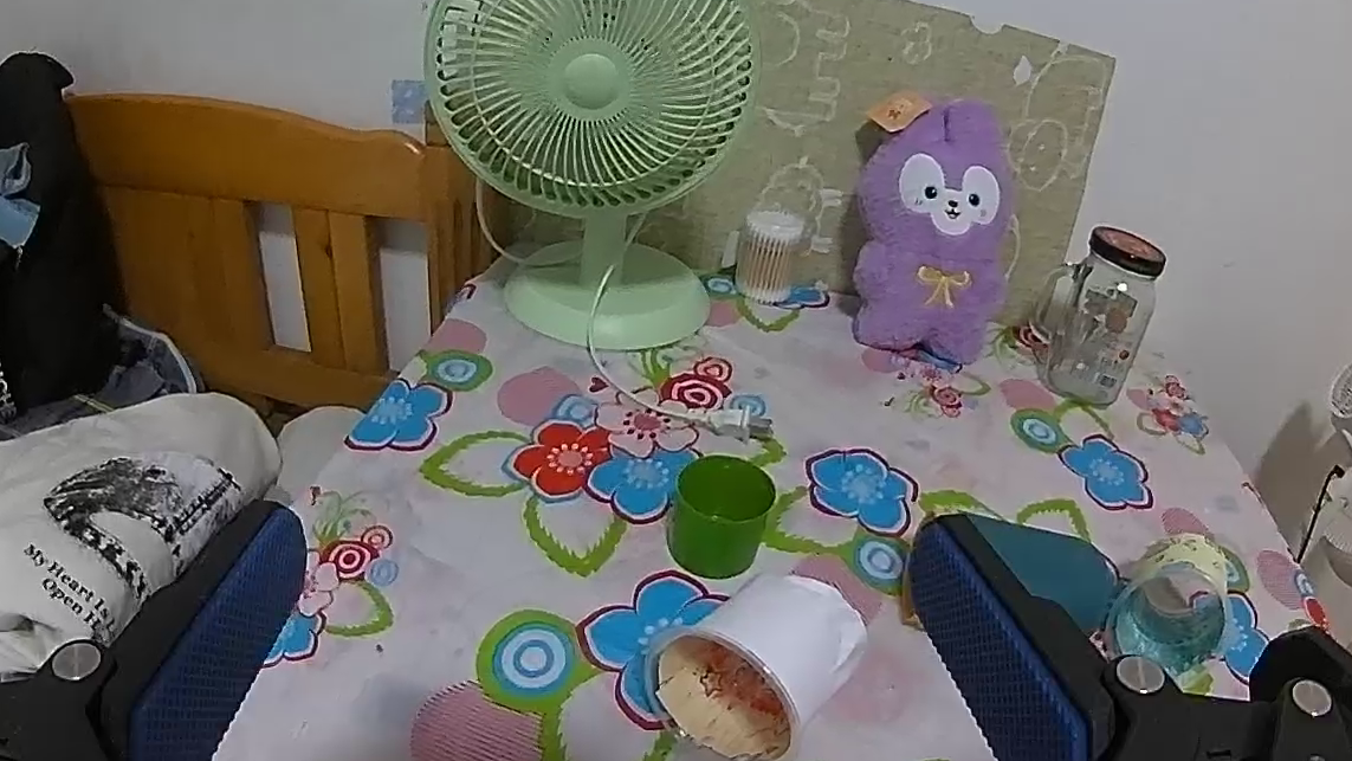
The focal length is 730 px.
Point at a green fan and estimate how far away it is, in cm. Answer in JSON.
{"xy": [593, 58], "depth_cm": 42.3}
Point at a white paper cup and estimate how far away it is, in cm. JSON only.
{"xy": [796, 630], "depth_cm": 25.9}
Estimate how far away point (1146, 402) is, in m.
0.535
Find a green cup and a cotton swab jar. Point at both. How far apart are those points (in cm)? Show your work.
Green cup: at (724, 496), depth ≈ 38.5 cm
Cotton swab jar: at (770, 250), depth ≈ 63.7 cm
Gap in the image plane ≈ 17.3 cm
Depth gap = 63.7 − 38.5 = 25.2 cm
Distance = √(gap in the image plane² + depth gap²) = √(17.3² + 25.2²) = 30.6 cm
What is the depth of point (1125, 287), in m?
0.483
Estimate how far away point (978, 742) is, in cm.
26.6
